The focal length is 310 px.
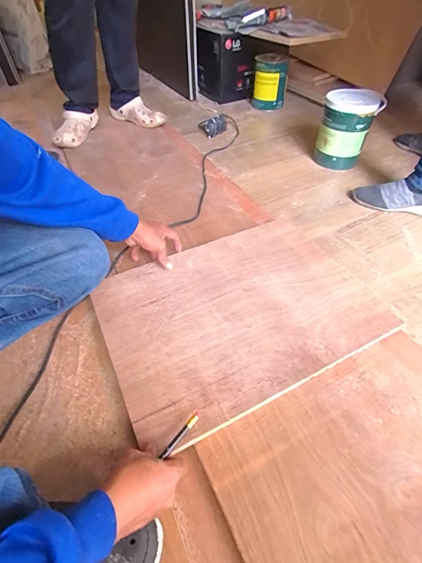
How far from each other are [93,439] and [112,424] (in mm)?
34

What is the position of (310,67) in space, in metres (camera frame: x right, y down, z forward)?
(0.546, -1.175, 1.676)

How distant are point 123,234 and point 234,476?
45.9cm

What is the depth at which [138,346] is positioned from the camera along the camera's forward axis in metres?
0.582

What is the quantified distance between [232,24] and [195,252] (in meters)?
1.290

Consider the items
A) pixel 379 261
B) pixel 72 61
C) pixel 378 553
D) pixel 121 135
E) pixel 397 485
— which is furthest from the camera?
pixel 121 135

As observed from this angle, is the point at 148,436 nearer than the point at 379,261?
Yes

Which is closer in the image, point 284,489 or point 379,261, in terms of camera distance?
point 284,489

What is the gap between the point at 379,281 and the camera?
74.9cm

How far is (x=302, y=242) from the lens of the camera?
773 millimetres

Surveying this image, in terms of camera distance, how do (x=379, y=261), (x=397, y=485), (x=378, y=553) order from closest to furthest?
1. (x=378, y=553)
2. (x=397, y=485)
3. (x=379, y=261)

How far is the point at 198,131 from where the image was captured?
1.368 metres

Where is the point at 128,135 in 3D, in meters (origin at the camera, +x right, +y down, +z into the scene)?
(-0.352, -0.624, 1.303)

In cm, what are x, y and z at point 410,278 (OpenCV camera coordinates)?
(49.2, -0.8, 75.2)

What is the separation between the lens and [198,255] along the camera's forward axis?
0.748 metres

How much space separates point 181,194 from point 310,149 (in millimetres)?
614

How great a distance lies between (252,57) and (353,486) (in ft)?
5.476

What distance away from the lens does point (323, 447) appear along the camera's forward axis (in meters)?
0.475

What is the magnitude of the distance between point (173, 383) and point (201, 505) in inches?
7.05

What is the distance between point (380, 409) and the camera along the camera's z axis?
0.509 m

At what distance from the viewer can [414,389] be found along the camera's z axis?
53.4 centimetres

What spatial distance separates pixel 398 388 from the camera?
20.99 inches

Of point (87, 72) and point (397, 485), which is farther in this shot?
point (87, 72)
